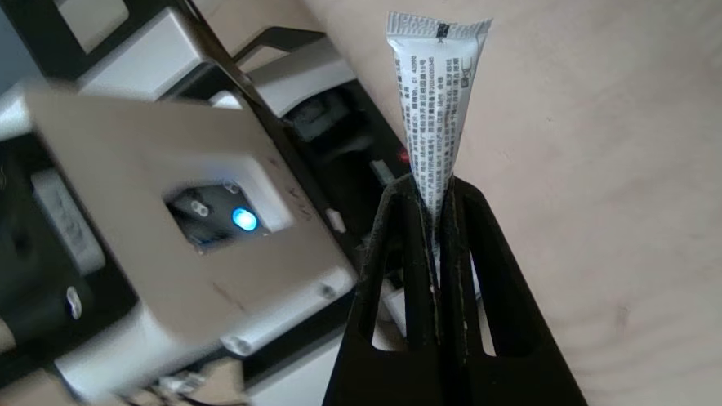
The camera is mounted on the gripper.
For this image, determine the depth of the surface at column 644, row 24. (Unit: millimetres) about 219 mm
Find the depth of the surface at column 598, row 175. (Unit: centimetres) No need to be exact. about 23 cm
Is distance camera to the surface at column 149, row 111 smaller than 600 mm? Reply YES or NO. YES
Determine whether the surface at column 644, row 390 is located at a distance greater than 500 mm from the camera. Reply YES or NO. NO
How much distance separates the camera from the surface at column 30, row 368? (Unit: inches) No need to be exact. about 8 in
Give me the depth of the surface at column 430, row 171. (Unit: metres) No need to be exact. about 0.11 m
